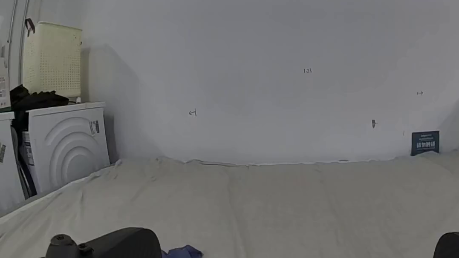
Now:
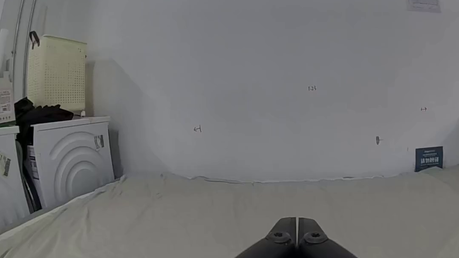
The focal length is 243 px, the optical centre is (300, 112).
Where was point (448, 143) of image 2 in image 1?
[444, 128]
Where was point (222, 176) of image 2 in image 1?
[217, 160]
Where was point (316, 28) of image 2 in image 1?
[312, 11]
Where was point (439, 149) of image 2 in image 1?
[435, 134]
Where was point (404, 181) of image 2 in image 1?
[400, 165]
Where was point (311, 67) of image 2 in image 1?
[306, 49]
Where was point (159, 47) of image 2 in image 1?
[155, 32]
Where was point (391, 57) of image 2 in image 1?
[387, 41]
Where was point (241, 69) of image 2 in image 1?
[236, 52]
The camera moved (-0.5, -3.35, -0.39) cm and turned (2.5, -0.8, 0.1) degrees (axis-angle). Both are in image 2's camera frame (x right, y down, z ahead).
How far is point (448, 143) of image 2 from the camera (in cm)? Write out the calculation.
Same point in image 1: (444, 128)
Lens distortion: too large to triangulate
Estimated depth ≈ 119.9 cm
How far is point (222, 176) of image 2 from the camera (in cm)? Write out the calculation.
Same point in image 1: (217, 160)
Lens distortion: small
Without the rotation = (217, 160) rotated by (-2.5, 0.8, -0.1) degrees = (220, 171)
Parallax in y = 171 - 176 = -5 px, too small to triangulate
Estimated depth ≈ 125.6 cm
